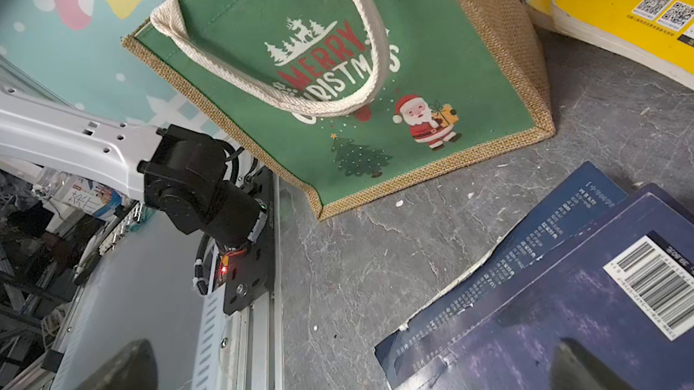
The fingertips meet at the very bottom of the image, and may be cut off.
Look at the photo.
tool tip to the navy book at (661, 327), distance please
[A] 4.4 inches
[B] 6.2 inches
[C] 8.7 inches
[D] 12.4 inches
[B]
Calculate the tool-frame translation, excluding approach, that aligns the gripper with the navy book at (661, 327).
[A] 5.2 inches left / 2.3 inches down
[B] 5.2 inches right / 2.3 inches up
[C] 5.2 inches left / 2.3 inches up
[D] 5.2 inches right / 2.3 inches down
[D]
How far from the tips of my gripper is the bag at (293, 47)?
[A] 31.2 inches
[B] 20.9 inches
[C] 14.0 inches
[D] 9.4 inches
[D]
